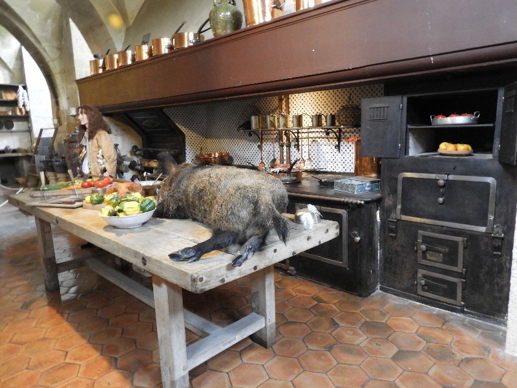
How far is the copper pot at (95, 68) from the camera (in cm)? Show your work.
Opposite edges: (95, 59), (95, 74)
Physical size ≈ 27.3 cm
Size in pixels = 74 - 59 = 15 px
Focal length ≈ 360 px
Distance = focal length · physical size / size in pixels = 360 · 27.3 / 15 = 655.2 cm
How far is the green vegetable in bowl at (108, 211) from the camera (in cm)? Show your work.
Opposite edges: (100, 213), (117, 212)
Physical size ≈ 11.1 cm
Size in pixels = √((117 - 100)² + (213 - 212)²) = 17 px
Distance = focal length · physical size / size in pixels = 360 · 11.1 / 17 = 235.1 cm
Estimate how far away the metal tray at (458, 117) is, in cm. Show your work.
Opposite edges: (430, 121), (479, 117)
Physical size ≈ 39.9 cm
Size in pixels = √((479 - 430)² + (121 - 117)²) = 49 px
Distance = focal length · physical size / size in pixels = 360 · 39.9 / 49 = 293.1 cm
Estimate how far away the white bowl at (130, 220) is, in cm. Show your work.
Opposite edges: (101, 217), (154, 211)
Physical size ≈ 35.0 cm
Size in pixels = √((154 - 101)² + (217 - 211)²) = 53 px
Distance = focal length · physical size / size in pixels = 360 · 35.0 / 53 = 237.7 cm
